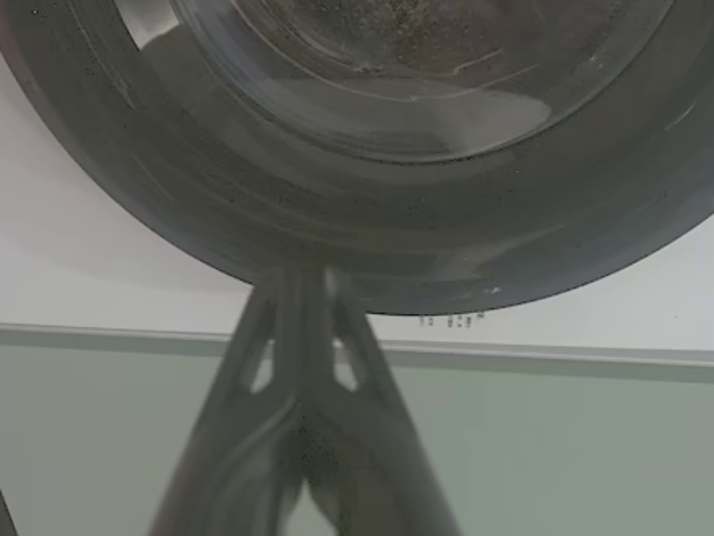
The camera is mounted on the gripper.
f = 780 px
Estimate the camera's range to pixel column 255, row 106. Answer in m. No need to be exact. 0.52 meters
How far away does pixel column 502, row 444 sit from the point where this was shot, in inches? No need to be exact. 26 inches
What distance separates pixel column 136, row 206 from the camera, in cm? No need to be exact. 50 centimeters
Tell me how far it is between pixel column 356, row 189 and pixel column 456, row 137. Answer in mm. 73 millimeters
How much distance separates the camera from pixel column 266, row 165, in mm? 502 millimeters
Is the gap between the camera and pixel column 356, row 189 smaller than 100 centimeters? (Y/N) Y
